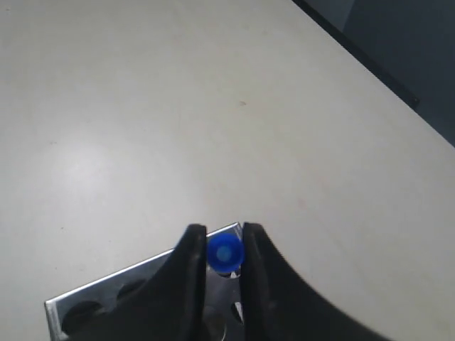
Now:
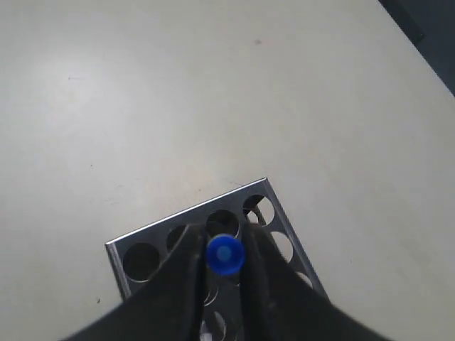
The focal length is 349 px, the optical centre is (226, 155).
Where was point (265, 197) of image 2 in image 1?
hidden
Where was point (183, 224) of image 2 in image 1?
[139, 278]
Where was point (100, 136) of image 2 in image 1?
[76, 197]
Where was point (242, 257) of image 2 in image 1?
on the gripper
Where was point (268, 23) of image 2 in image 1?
[253, 87]
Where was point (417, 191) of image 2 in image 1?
[427, 246]
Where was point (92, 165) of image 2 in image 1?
[64, 228]
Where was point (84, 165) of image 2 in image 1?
[55, 228]
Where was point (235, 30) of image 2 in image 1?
[220, 95]
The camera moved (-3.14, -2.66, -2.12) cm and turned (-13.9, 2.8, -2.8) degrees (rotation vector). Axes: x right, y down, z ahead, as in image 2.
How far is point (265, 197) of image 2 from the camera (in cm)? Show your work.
Match in image 1: hidden, so can't triangulate
Depth ≈ 23.8 cm
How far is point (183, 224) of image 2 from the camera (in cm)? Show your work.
Match in image 1: (139, 278)
Lens distortion: small
Corrected for the turn = (139, 278) rotated by (13.9, -2.8, 2.8) degrees = (122, 185)
Parallax in x = 122 - 183 = -61 px
Pixels from centre = 122 - 226 = -104 px
Depth = (focal length · move right - pixels from centre · move ahead) / parallax = (349 · (-3.14) - (-104) · (-2.12)) / (-61) = (-1095.86 - 220.48) / (-61) = -1316.34 / (-61) = 21.6 cm
